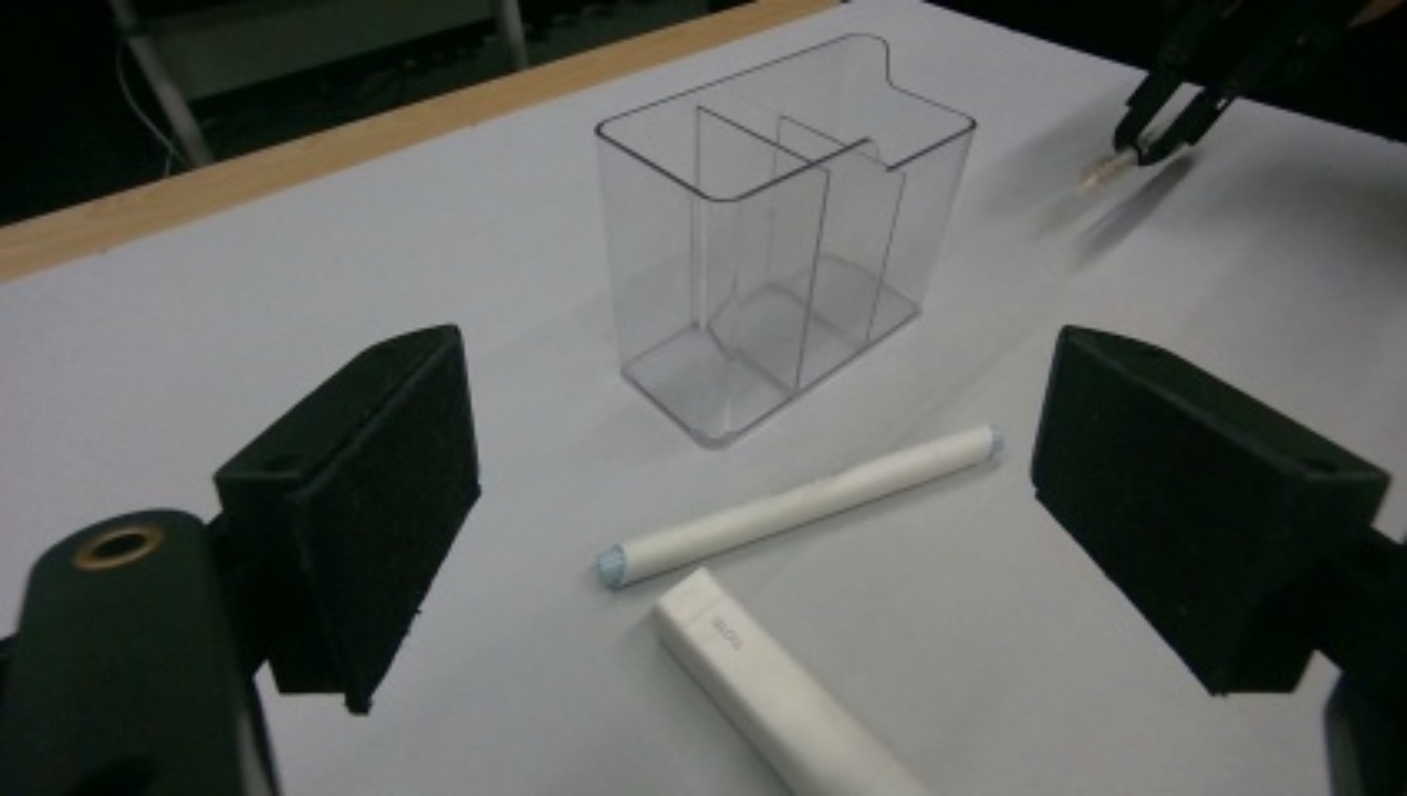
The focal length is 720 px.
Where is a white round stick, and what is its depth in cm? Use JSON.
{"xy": [798, 505], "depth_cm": 23.5}
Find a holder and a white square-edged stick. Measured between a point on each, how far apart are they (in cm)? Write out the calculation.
Holder: pixel (781, 233), depth ≈ 21.2 cm
White square-edged stick: pixel (781, 698), depth ≈ 18.1 cm
Gap across the image ≈ 12.4 cm
Depth gap = 21.2 − 18.1 = 3.1 cm
Distance = √(gap across the image² + depth gap²) = √(12.4² + 3.1²) = 12.8 cm
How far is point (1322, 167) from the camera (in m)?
0.41
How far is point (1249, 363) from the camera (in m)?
0.30
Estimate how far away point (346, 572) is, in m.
0.07
